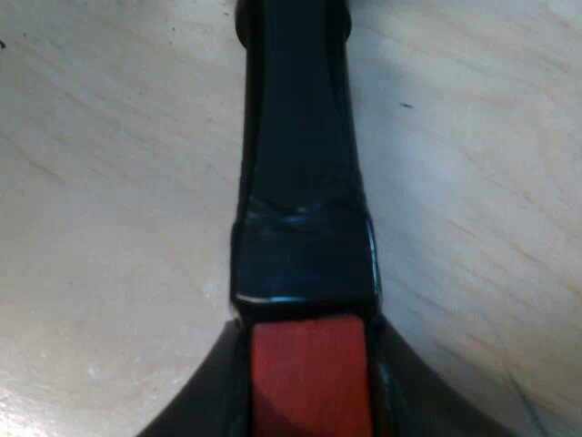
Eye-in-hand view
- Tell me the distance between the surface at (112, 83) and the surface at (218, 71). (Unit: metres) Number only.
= 0.033
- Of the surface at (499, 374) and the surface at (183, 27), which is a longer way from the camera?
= surface at (183, 27)
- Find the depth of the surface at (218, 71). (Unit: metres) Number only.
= 0.173
